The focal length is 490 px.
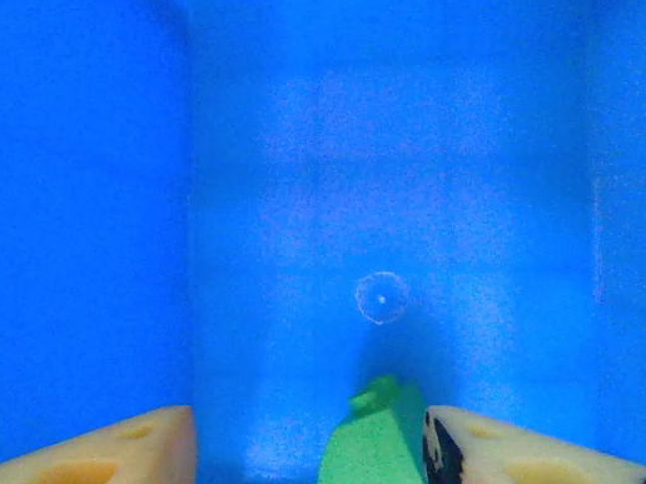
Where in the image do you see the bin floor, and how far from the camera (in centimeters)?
(382, 170), 15.6 centimeters

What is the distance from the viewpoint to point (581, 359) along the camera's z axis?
148 mm

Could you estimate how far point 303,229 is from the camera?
6.22 inches

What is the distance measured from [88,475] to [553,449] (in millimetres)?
68

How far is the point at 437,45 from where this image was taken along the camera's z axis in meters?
0.154

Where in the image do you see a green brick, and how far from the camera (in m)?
(377,475), 0.121 m

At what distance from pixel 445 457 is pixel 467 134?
103 mm

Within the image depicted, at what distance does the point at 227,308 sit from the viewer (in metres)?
0.161

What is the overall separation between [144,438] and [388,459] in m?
0.067

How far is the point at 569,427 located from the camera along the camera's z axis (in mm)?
146

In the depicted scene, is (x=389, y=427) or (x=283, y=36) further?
(x=283, y=36)

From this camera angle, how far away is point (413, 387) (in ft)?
0.488

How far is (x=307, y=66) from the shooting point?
0.158 meters

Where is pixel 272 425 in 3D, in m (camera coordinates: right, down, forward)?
(-0.017, 0.060, 0.158)

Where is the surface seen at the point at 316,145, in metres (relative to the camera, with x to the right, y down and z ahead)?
(-0.002, -0.031, 0.158)

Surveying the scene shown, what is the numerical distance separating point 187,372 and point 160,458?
0.301 ft

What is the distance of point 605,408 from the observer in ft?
0.470

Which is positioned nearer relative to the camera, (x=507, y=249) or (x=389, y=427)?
(x=389, y=427)

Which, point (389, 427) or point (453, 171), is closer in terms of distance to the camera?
point (389, 427)
